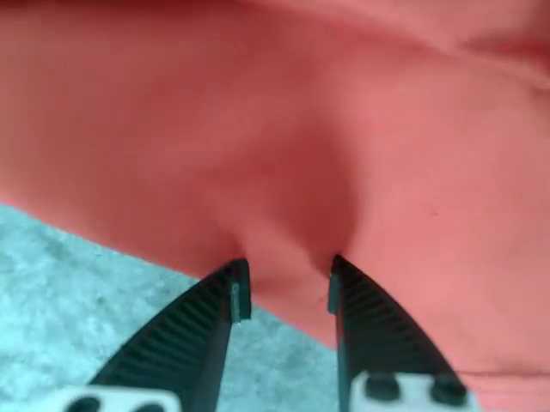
### the spot at pixel (348, 121) further from lens than the spot at pixel (313, 263)
Return a boolean.
False

### I'd like the distance from the camera to the spot at pixel (339, 307). (Unit: m)
0.105m.

### Report the depth value at the red shirt at (361, 130). (Unit: m)
0.107m.

